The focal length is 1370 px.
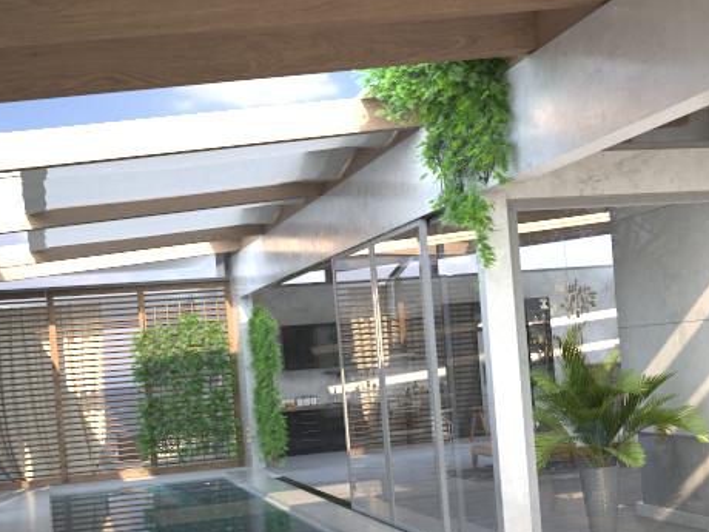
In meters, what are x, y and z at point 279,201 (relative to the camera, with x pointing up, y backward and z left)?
(0.75, -16.33, 0.86)

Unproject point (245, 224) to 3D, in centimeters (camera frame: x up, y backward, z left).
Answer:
(56, -1925, 148)

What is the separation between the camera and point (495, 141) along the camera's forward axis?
8932 mm

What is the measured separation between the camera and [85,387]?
75.1 feet

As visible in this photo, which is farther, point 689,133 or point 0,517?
point 0,517

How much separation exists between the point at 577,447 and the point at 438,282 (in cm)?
207

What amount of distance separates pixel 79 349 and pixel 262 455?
3592mm

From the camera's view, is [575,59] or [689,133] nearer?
[575,59]

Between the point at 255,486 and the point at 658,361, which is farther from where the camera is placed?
the point at 255,486

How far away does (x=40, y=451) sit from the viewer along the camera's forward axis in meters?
22.1

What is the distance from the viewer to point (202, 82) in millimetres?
8152

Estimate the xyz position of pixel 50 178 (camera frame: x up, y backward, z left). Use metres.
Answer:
(0.78, -12.85, 2.74)

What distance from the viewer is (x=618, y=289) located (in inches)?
394

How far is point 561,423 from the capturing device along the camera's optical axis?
984 cm

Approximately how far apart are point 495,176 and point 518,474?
7.28 ft

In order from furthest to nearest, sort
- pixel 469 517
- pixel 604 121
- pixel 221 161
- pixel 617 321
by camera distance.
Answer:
pixel 221 161, pixel 469 517, pixel 617 321, pixel 604 121

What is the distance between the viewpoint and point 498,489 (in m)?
9.71

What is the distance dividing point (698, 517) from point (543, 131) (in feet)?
11.3

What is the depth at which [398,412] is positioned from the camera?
1248 centimetres

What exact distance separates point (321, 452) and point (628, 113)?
1759cm

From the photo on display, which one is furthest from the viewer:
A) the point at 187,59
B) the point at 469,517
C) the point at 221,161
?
the point at 221,161

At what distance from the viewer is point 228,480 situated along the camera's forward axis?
68.2 ft

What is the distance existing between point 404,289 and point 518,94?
347 cm
